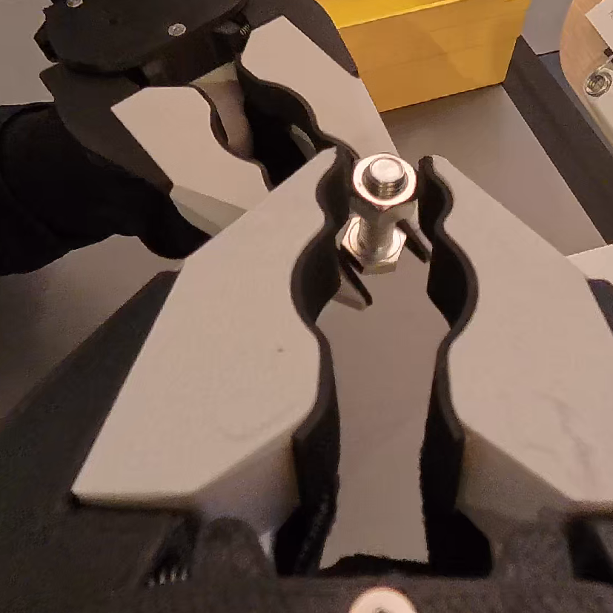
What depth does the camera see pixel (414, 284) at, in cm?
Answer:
approximately 40.3 cm
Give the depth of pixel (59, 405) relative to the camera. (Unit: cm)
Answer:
approximately 8.0 cm
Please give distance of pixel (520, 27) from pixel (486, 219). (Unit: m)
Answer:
approximately 0.411 m
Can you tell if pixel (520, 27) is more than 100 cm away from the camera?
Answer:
no
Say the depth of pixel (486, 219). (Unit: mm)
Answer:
approximately 104 mm
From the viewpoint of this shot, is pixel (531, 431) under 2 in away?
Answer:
no
